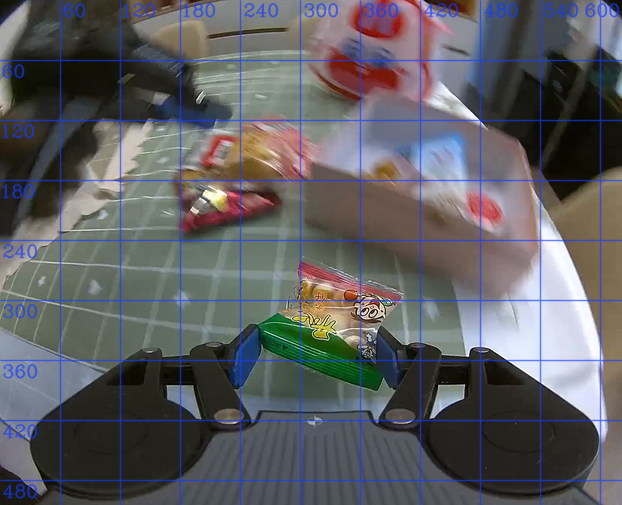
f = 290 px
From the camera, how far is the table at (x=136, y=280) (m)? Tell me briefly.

Approximately 0.23 m.

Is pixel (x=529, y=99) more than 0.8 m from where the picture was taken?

yes

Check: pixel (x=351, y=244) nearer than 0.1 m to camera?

no

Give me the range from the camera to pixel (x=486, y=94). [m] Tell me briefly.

Somewhere near 2.40 m.

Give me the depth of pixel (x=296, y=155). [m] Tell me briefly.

0.32 m from the camera.

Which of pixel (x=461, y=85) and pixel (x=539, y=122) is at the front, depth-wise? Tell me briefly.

It looks like pixel (x=461, y=85) is nearer.

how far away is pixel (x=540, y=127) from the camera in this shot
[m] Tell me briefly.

About 1.52 m from the camera.

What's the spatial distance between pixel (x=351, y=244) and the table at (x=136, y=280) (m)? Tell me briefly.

Roughly 0.20 m in a straight line.

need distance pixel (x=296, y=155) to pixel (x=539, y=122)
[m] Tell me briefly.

Straight line: 2.26 m.

